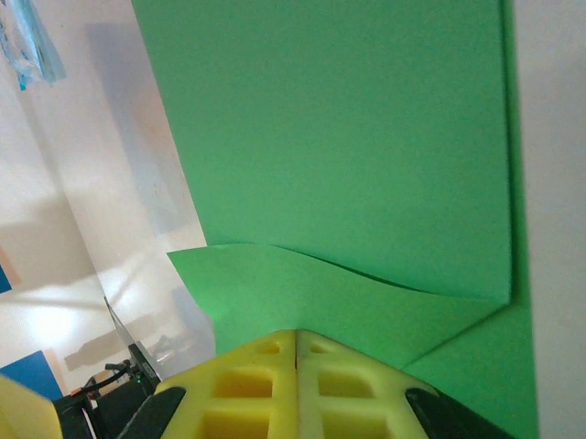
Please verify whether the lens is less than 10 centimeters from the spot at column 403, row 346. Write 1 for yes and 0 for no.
1
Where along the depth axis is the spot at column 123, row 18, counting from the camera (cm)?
12.2 centimeters
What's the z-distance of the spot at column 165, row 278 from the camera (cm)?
21.4 centimeters
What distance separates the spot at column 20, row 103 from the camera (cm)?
59.3 centimeters
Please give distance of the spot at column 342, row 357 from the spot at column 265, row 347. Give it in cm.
1.8 centimeters
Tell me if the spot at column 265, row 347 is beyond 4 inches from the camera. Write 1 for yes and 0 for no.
0
